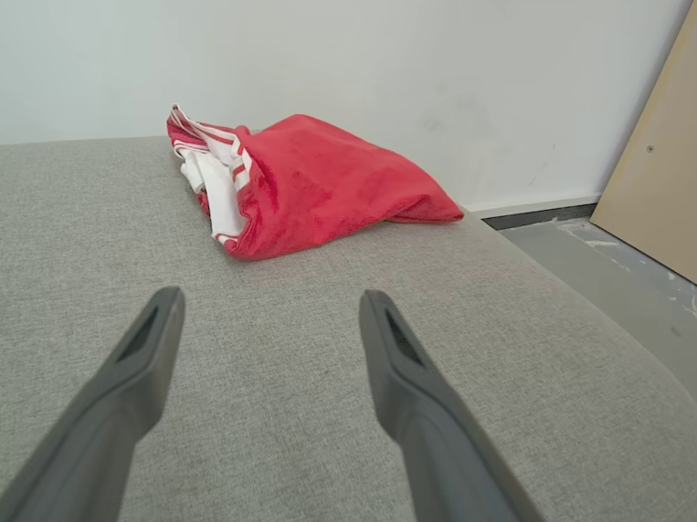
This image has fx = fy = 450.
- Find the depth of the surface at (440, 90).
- 793 mm.
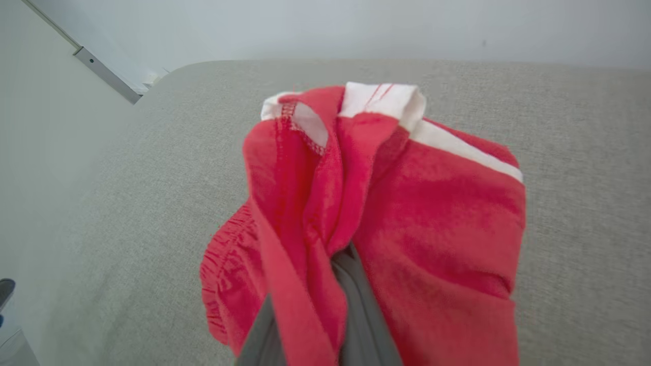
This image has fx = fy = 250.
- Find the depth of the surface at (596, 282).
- 133 mm.
